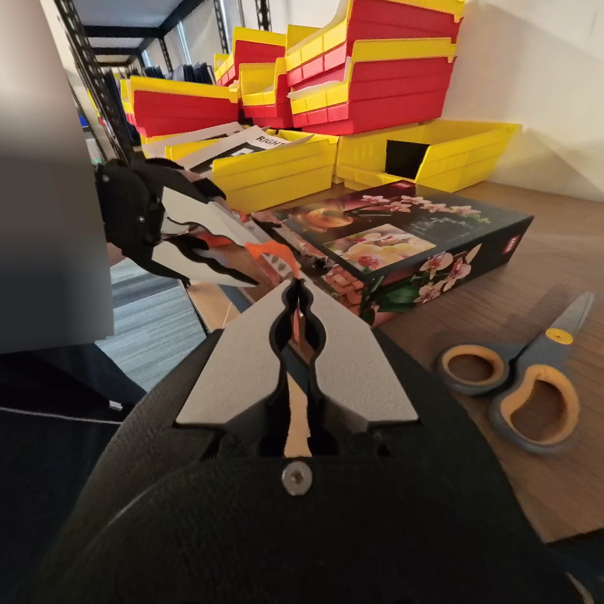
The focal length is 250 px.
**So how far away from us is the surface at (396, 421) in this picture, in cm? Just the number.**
6.4

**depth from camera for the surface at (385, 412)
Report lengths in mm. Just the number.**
66

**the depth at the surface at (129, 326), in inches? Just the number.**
79.1

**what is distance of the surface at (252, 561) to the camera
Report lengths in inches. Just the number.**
1.6

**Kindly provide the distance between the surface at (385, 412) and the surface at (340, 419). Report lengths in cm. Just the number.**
1.2

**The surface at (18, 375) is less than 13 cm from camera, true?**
No.

